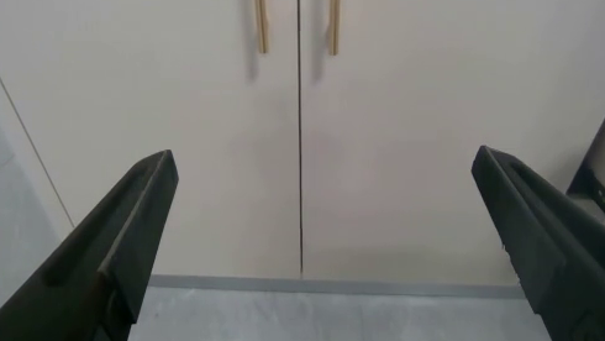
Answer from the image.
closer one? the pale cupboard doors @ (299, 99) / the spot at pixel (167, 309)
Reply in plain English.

Of the pale cupboard doors @ (299, 99) and the spot at pixel (167, 309), the one in front from the camera's view is the pale cupboard doors @ (299, 99).

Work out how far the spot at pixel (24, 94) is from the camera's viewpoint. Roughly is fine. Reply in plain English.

The distance from the camera to the spot at pixel (24, 94) is 53 centimetres.

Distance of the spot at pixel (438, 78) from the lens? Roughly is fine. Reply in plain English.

In this image, the depth of the spot at pixel (438, 78) is roughly 50 centimetres.

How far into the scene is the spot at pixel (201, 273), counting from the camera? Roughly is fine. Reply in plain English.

From the viewpoint of this photo, the spot at pixel (201, 273) is 75 centimetres away.

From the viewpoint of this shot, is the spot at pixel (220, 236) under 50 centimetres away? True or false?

false

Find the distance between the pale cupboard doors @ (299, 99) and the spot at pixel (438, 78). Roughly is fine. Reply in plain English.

Between the pale cupboard doors @ (299, 99) and the spot at pixel (438, 78), the distance is 18 centimetres.

